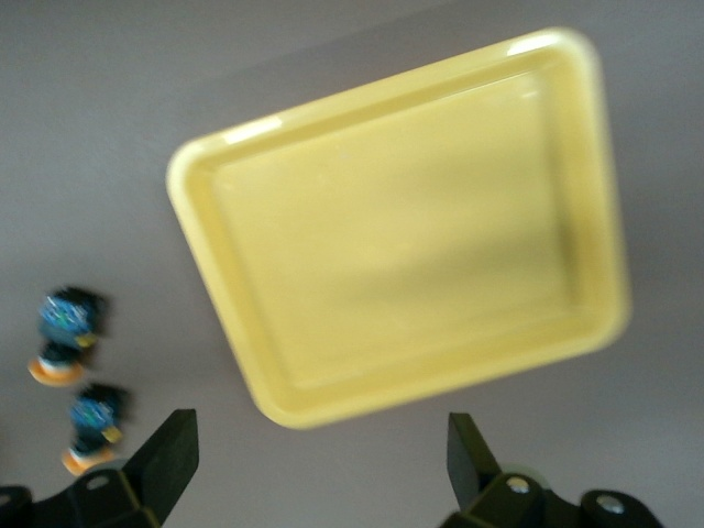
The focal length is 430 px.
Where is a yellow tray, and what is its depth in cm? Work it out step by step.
Pixel: (407, 231)
Opposite edges: (370, 84), (463, 385)
Size in the image = sqrt((463 - 370)**2 + (385 - 84)**2) = 315 px
Actual size ~ 26.7 cm
Depth = focal length * actual size / size in the image = 430 * 26.7 / 315 = 36.4 cm
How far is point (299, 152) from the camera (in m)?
0.35
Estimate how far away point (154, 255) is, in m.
0.38
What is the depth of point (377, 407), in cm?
39.2
